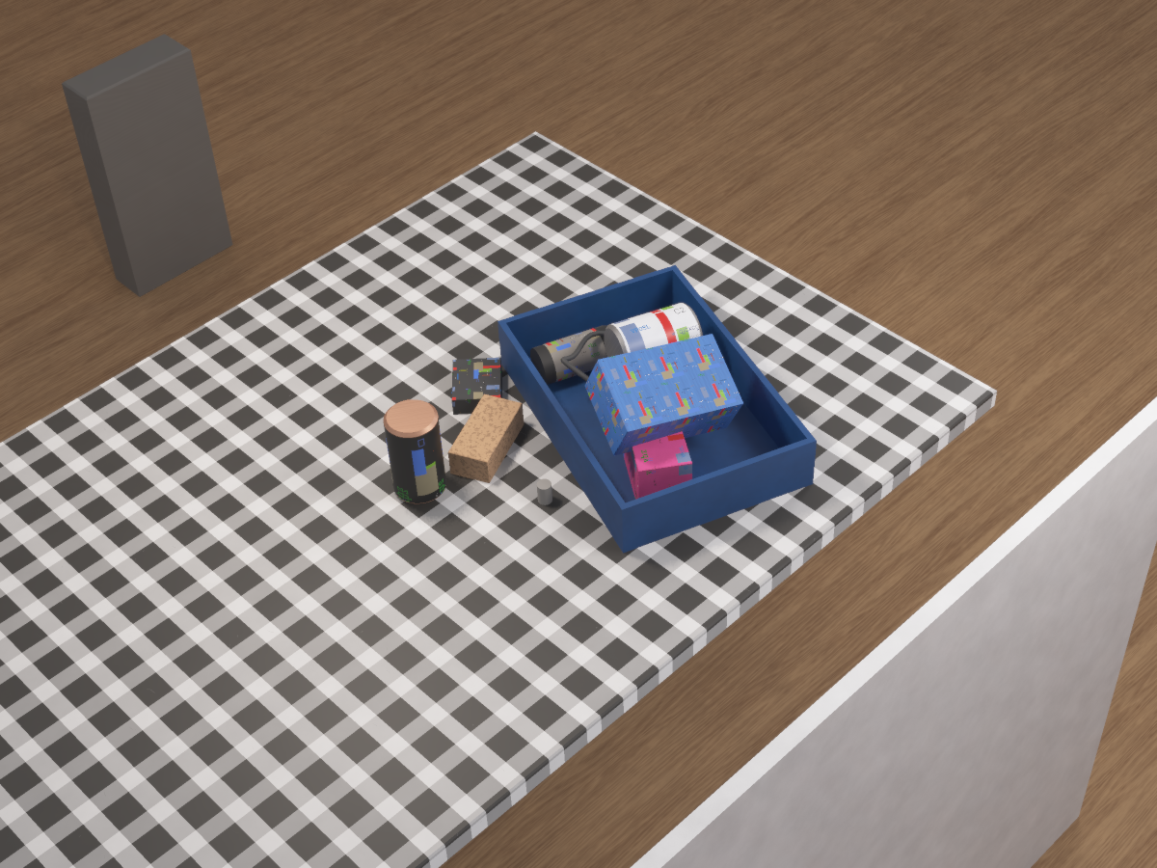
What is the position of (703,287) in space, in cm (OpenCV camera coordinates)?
(17.4, -20.4, 246.0)

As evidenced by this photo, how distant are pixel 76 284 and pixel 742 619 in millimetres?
1627

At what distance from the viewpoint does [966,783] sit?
2155 millimetres

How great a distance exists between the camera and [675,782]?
8.955ft

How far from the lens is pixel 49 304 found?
363.1 centimetres

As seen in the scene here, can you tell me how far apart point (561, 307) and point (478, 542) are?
373mm

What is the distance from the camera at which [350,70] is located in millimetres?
4228

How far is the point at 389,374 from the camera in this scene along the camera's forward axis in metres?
2.353

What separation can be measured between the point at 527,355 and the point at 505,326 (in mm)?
74

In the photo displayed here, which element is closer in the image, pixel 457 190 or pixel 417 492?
pixel 417 492

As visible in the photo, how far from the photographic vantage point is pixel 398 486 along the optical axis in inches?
85.22

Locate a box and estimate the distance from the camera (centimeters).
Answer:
(486, 438), 220.2 centimeters

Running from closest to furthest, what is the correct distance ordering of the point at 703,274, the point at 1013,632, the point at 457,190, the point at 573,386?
the point at 1013,632, the point at 573,386, the point at 703,274, the point at 457,190

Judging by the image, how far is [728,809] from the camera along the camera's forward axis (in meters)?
1.645

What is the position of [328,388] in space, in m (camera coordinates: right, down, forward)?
(-0.332, -0.061, 2.338)

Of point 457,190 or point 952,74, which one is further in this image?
point 952,74

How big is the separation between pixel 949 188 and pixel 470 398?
73.25 inches

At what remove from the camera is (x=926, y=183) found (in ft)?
12.533
